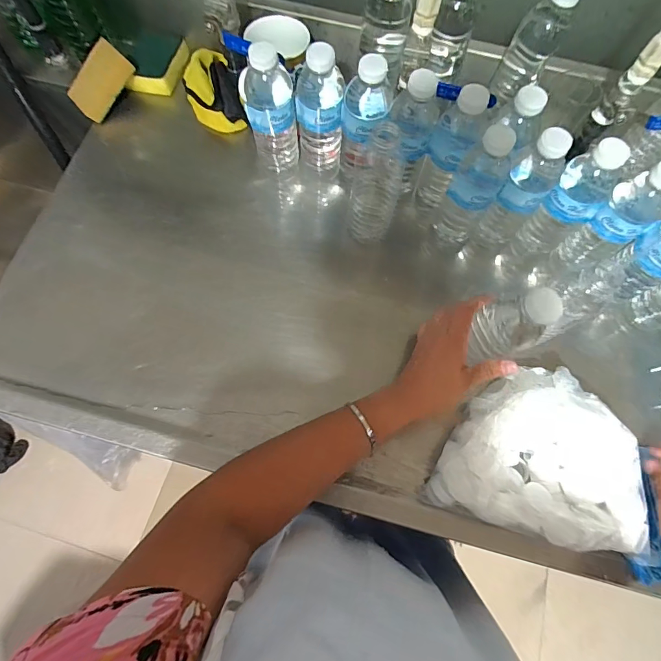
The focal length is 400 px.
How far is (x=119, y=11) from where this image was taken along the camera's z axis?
658 mm

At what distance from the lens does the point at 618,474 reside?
418 millimetres

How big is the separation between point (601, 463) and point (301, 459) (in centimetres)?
32.2

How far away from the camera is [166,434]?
1.545 feet

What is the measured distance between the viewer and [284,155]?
0.587 m

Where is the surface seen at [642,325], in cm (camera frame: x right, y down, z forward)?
(41.3, -0.6, 53.0)

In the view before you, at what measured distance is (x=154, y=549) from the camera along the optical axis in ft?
0.970

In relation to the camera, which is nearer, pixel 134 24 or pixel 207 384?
pixel 207 384

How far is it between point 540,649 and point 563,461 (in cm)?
111.5

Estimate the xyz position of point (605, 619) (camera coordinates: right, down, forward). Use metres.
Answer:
(0.778, 0.819, 1.134)

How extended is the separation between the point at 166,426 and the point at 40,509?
1.464 metres

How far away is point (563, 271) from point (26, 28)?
2.895ft

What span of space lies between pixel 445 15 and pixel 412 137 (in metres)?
0.142

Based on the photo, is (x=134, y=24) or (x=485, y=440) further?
(x=134, y=24)

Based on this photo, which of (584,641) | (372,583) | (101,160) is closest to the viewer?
(372,583)

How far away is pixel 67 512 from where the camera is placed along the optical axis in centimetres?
158.2

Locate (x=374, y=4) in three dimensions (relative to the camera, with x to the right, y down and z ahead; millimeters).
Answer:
(53, -392, 482)

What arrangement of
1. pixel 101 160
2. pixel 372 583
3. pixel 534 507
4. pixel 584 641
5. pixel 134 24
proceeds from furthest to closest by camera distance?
pixel 584 641 > pixel 134 24 > pixel 101 160 > pixel 534 507 > pixel 372 583

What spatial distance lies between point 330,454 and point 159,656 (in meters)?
0.212

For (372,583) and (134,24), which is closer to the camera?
(372,583)

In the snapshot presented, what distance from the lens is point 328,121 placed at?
19.90 inches

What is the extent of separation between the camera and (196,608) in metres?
0.244

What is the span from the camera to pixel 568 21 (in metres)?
0.452
